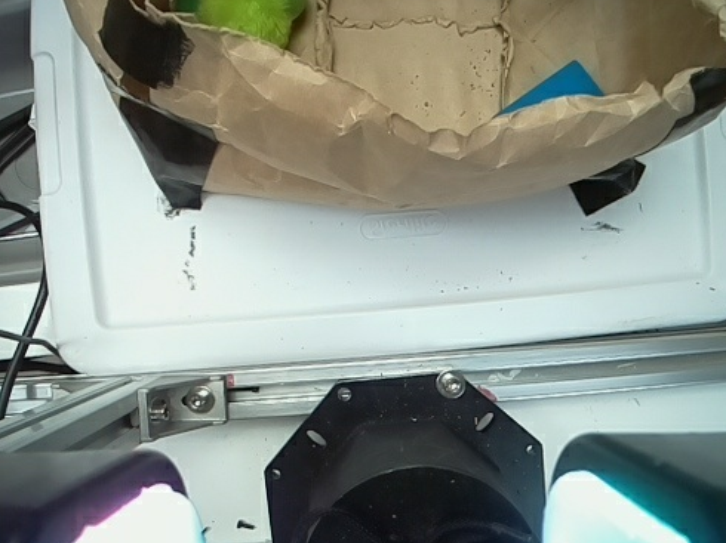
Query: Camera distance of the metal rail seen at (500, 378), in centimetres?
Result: I'd say 28 centimetres.
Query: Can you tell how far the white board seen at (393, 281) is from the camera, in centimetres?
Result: 29 centimetres or so.
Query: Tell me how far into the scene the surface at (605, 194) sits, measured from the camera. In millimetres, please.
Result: The depth is 280 millimetres.
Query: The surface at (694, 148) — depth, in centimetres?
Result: The surface at (694, 148) sits about 29 centimetres away.
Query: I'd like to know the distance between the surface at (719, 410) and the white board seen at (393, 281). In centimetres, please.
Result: roughly 21 centimetres
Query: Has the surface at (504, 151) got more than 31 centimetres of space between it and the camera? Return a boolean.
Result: False
